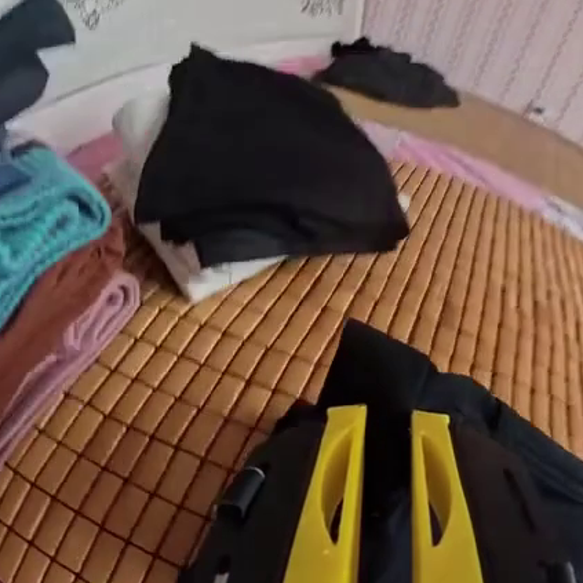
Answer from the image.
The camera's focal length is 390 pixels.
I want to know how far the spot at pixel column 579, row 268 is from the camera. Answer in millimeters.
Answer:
557 mm.
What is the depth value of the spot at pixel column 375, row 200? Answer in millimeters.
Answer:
369 mm.
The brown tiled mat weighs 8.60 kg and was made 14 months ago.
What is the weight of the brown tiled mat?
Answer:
The brown tiled mat weighs 8.60 kg.
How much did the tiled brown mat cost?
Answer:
Can't tell from the photo.
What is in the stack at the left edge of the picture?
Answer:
It is a stack of folded fabric items in teal, brown and pink.
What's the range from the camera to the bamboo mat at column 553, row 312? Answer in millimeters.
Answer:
442 mm.
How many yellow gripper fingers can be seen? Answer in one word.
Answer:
Two
